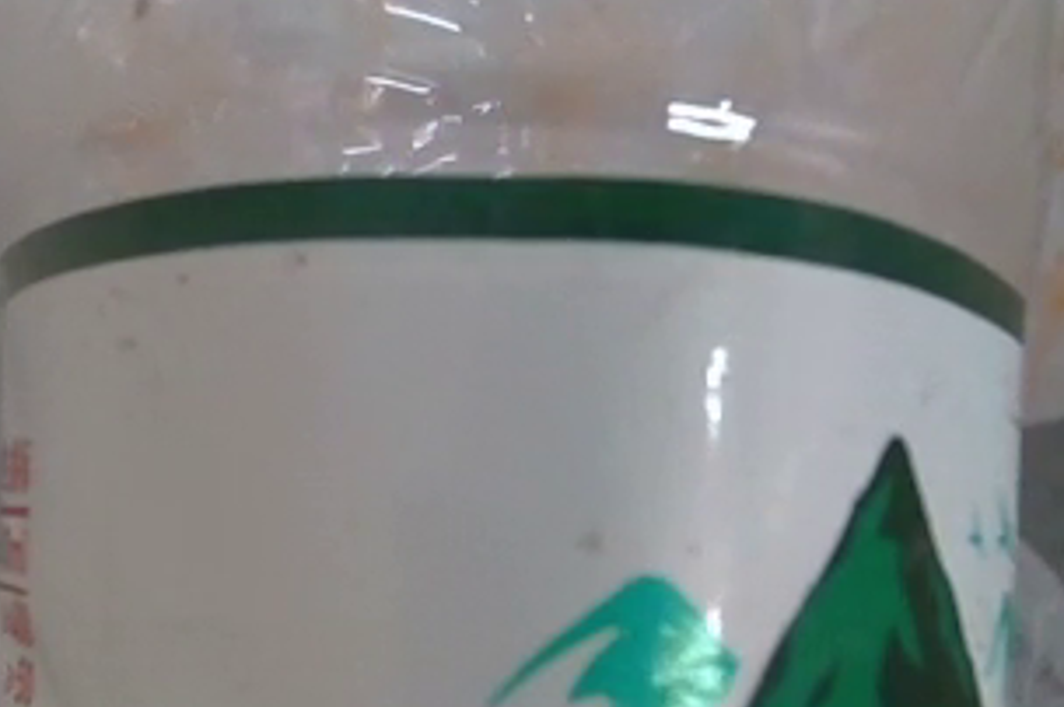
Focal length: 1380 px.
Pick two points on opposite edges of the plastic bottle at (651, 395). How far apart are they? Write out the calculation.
Actual size ≈ 4.6 cm
Edge pixels: (8, 395), (1016, 395)
Apparent size = 1016 - 8 = 1008 px
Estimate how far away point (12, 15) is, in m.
0.35
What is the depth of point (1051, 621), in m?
0.59
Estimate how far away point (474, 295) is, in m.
0.05
